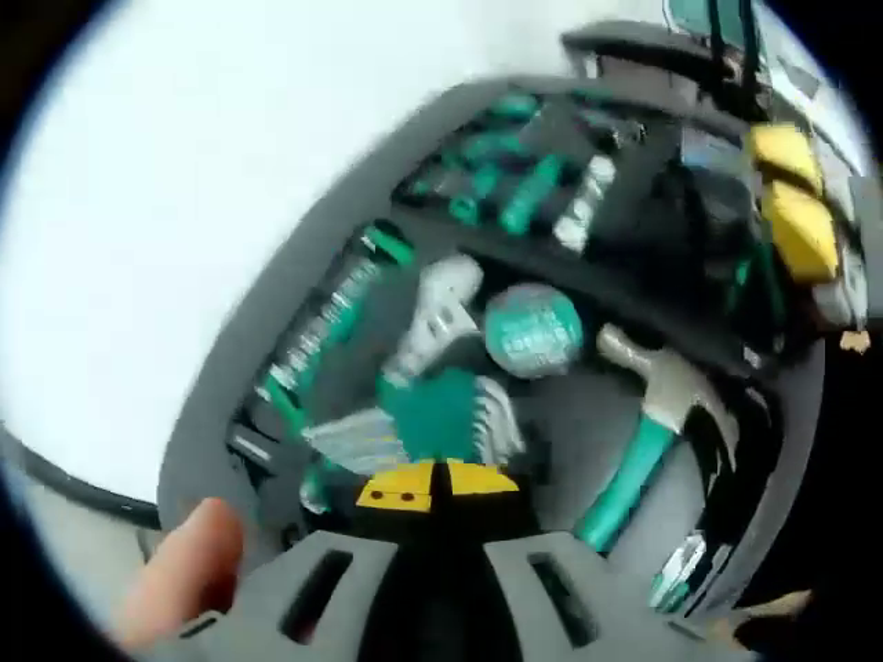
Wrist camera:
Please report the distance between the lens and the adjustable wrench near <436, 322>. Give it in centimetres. 18.2 centimetres
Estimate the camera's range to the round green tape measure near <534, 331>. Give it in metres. 0.155 metres
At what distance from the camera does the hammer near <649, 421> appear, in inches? 4.5 inches
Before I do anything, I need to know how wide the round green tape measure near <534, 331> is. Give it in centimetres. 5.7 centimetres
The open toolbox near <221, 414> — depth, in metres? 0.270 metres
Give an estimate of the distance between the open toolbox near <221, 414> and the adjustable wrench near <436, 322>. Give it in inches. 12.0 inches
